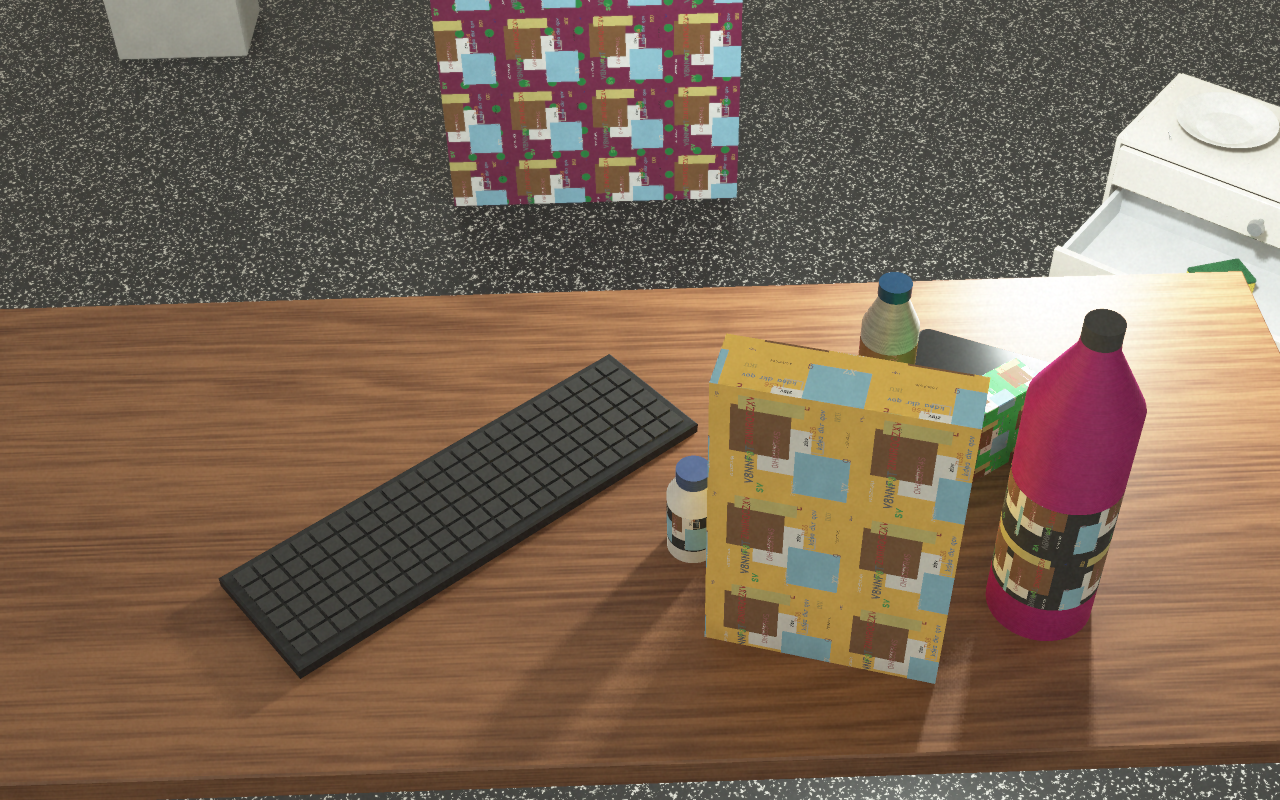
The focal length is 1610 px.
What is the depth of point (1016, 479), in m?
1.245
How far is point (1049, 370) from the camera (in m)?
1.190
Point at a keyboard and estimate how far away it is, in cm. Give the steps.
Location: (452, 513)
Edge pixels: (258, 629), (650, 386)
Size in pixels = √((650 - 258)² + (629 - 386)²) = 461 px
True size ≈ 43.3 cm
Distance from the camera = focal length × true size / size in pixels = 1610 × 43.3 / 461 = 151.2 cm
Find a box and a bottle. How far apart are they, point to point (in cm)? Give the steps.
Box: pixel (837, 503), depth ≈ 118.7 cm
Bottle: pixel (1066, 484), depth ≈ 120.3 cm
Gap in the image plane ≈ 17.4 cm
Depth gap = 120.3 - 118.7 = 1.6 cm
Straight-line distance = √(gap in the image plane² + depth gap²) = √(17.4² + 1.6²) = 17.5 cm
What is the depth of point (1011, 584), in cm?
130.6
